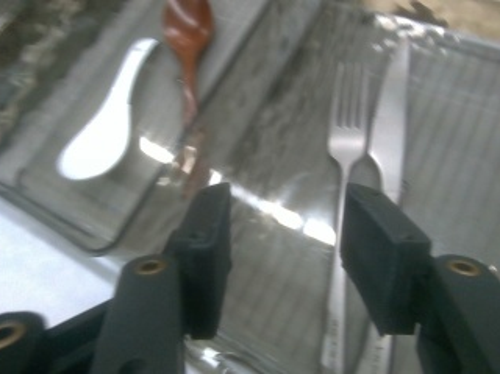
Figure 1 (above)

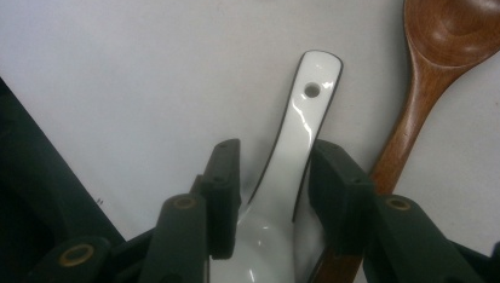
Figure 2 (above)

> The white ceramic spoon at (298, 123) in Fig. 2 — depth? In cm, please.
9.9 cm
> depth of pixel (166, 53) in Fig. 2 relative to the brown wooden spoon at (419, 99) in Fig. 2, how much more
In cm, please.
2.8 cm
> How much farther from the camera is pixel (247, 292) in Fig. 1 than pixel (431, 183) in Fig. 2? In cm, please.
9.8 cm
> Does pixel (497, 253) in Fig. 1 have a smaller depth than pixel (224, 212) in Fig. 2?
no
